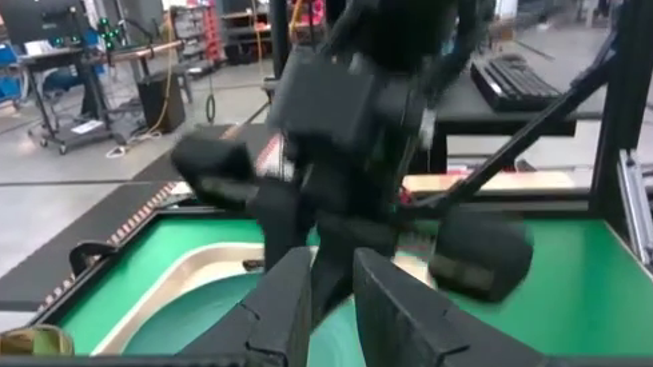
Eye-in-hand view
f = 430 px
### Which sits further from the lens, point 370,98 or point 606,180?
Point 606,180.

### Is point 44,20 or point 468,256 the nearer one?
Point 468,256.

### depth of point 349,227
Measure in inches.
~9 inches.

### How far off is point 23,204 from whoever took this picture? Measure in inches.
~123 inches.

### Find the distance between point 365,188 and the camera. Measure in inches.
~9 inches.

